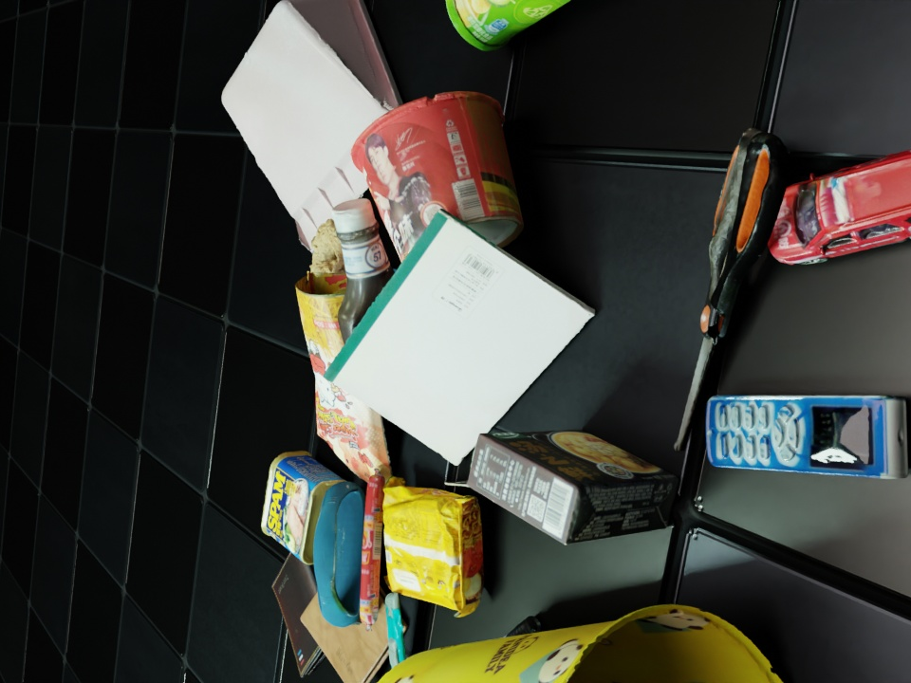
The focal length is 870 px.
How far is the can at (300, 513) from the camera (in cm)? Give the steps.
Endpoints: (312, 456), (280, 544)
True size ~ 10.3 cm
Size in pixels = sqrt((312 - 280)**2 + (544 - 456)**2) = 94 px
Distance = focal length * true size / size in pixels = 870 * 10.3 / 94 = 95.3 cm
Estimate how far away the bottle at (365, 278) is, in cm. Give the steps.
Endpoints: (340, 203), (347, 338)
True size ~ 12.4 cm
Size in pixels = sqrt((347 - 340)**2 + (338 - 203)**2) = 135 px
Distance = focal length * true size / size in pixels = 870 * 12.4 / 135 = 79.9 cm
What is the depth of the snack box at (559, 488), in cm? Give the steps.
Endpoints: (480, 434), (667, 526)
True size ~ 15.2 cm
Size in pixels = sqrt((667 - 480)**2 + (526 - 434)**2) = 208 px
Distance = focal length * true size / size in pixels = 870 * 15.2 / 208 = 63.6 cm
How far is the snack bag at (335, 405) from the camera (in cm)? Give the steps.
Endpoints: (319, 276), (360, 479)
True size ~ 21.1 cm
Size in pixels = sqrt((360 - 319)**2 + (479 - 276)**2) = 207 px
Distance = focal length * true size / size in pixels = 870 * 21.1 / 207 = 88.7 cm
